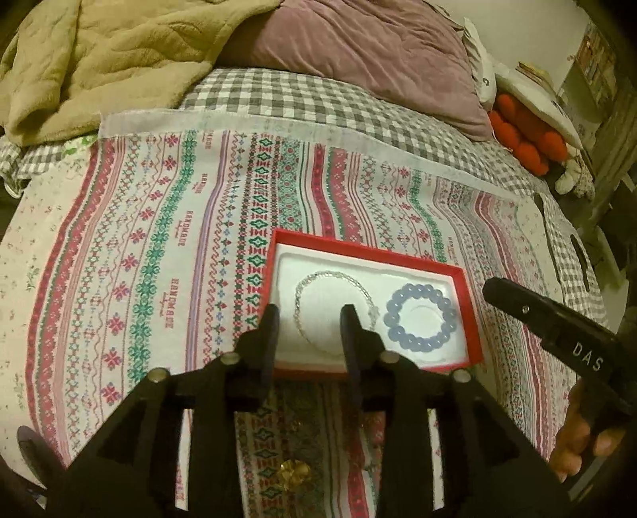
So how far away from us is the spot at (325, 252) in this picture, in cm?
18.3
I'd like to know which is nearer the camera: the spot at (501, 371) or the spot at (485, 221).
spot at (501, 371)
How do the spot at (181, 358) and the spot at (346, 154) compare, which is closer to the camera?
spot at (181, 358)
